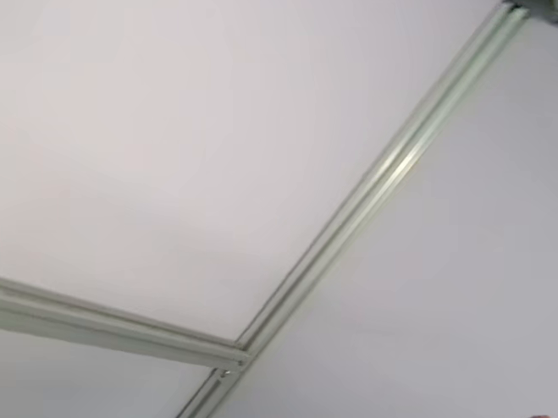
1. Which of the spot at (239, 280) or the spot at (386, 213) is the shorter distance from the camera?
The spot at (239, 280).
